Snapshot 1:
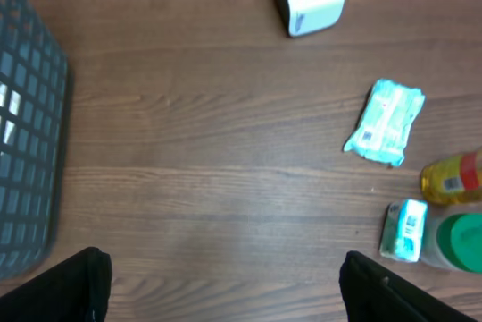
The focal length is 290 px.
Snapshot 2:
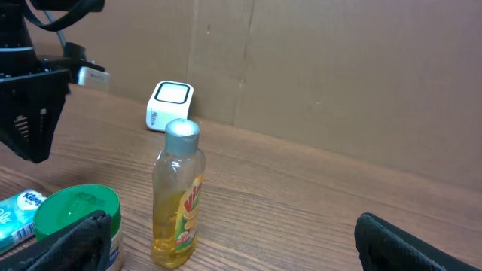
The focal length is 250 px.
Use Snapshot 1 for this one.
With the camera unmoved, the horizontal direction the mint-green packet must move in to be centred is left.
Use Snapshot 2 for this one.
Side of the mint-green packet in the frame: left.
